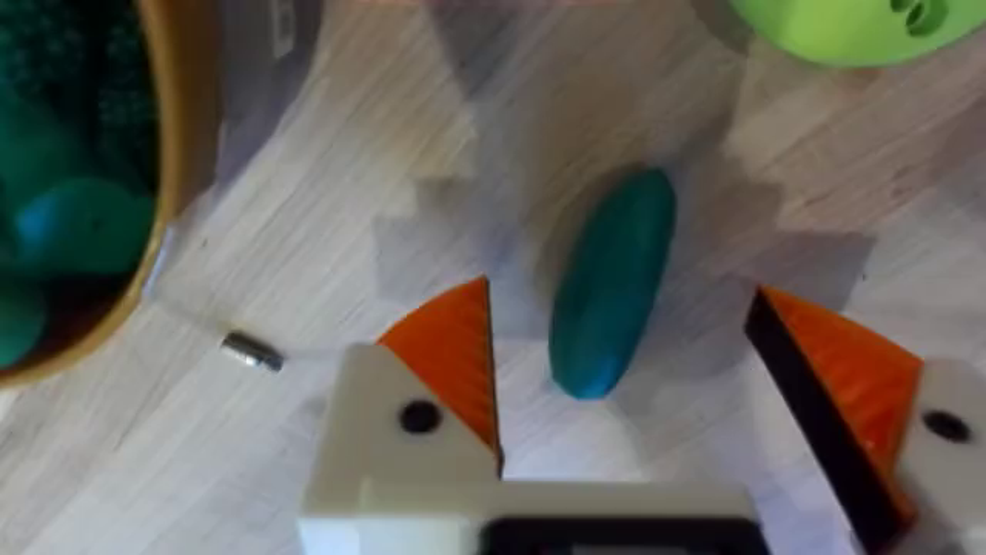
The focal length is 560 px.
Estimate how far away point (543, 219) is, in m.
0.197
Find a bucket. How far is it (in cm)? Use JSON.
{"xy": [114, 184], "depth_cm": 10.0}
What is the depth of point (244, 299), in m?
0.217
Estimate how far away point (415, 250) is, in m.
0.204
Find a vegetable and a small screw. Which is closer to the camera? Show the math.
Vegetable: at (612, 284), depth ~ 17.7 cm
Small screw: at (251, 353), depth ~ 22.7 cm
Depths: 17.7 < 22.7
Closer: vegetable
